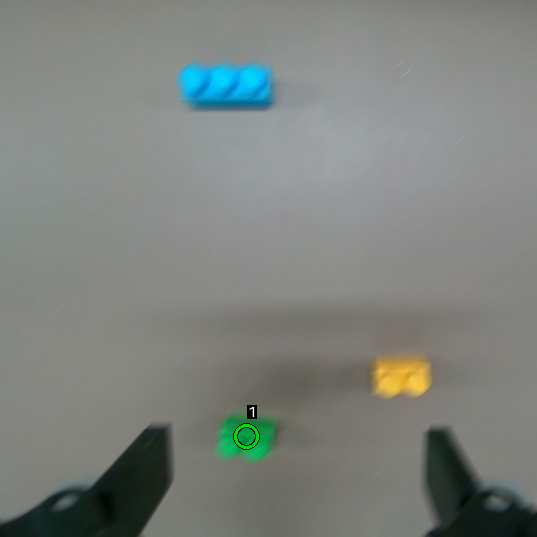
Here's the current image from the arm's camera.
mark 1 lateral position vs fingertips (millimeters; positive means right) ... -88
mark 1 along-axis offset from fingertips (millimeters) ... 349
